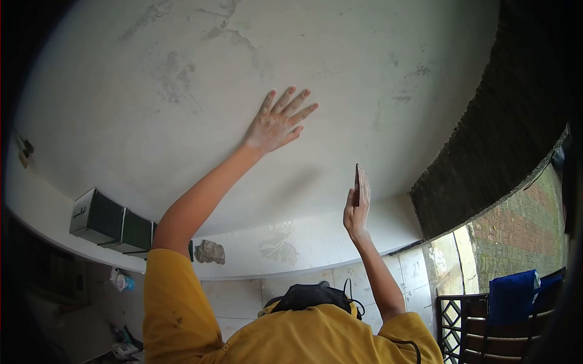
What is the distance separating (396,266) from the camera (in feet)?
4.277

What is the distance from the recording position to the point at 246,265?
3.145 feet

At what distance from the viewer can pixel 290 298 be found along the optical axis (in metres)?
0.433

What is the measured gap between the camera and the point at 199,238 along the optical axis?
104.9 centimetres

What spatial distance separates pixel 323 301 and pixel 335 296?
36 mm

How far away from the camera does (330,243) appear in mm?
950

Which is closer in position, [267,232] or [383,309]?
[383,309]

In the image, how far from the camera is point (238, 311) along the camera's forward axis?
4.259ft

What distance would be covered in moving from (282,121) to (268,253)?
2.558 feet

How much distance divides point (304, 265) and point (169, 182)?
742 millimetres

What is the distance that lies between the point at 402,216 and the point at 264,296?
121.4 cm

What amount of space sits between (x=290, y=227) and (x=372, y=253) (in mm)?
657

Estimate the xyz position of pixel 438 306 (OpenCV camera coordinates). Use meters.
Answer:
(1.338, 1.054, 1.062)

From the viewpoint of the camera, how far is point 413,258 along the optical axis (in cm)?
130.3

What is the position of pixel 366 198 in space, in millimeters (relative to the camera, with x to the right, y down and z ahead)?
(182, 18, 431)

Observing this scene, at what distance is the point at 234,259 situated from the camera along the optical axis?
0.980 metres

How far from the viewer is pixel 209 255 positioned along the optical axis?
3.170ft

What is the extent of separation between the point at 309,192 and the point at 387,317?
576 mm

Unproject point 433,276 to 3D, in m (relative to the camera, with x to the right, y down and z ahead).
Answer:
(1.280, 0.773, 1.203)
